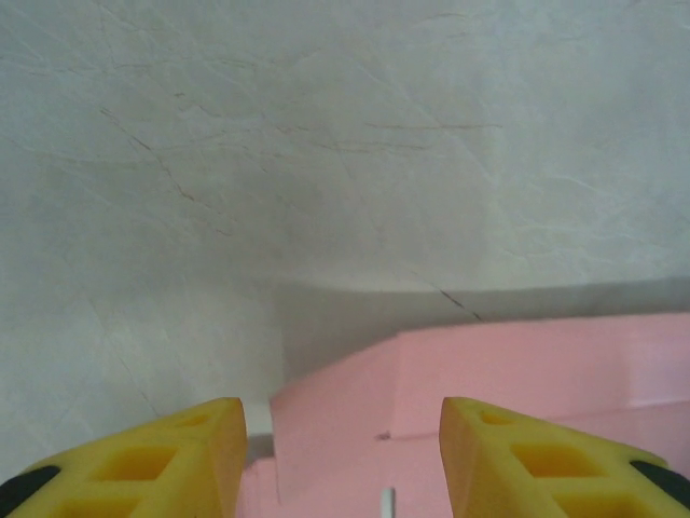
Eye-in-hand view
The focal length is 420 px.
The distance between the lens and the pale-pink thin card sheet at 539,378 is 0.151 metres.
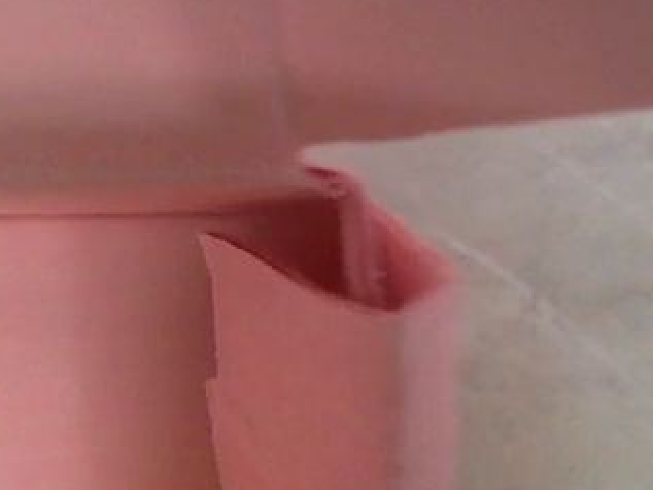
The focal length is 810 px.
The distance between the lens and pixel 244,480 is 0.086 metres.
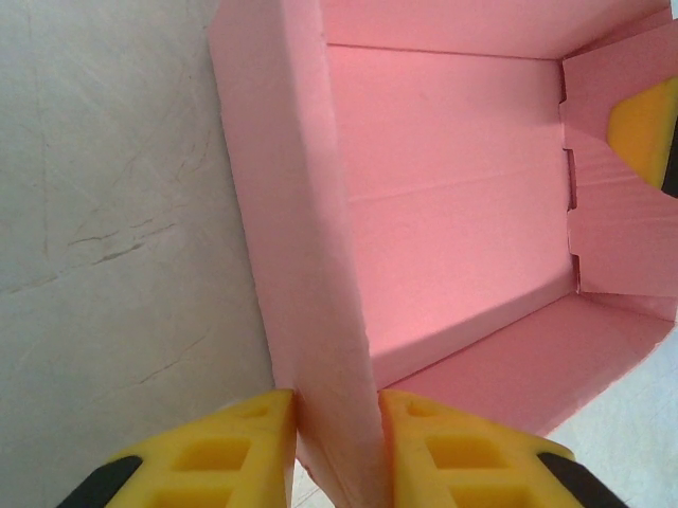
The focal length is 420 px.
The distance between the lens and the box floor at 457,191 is 0.139 metres.
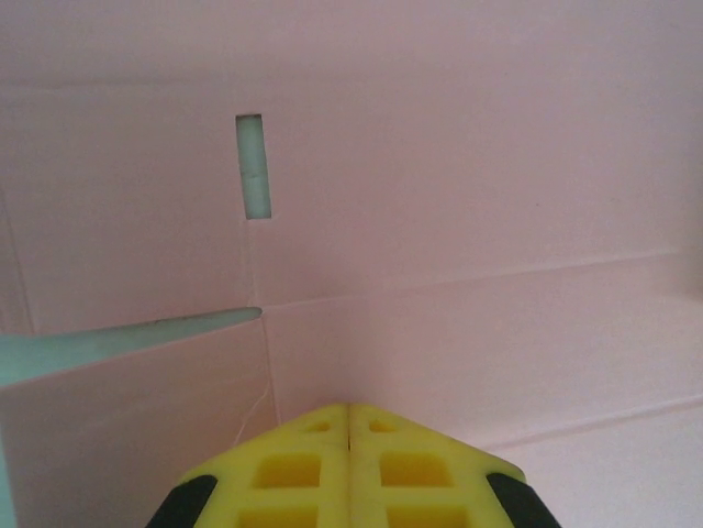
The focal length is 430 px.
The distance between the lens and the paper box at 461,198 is 0.095 metres.
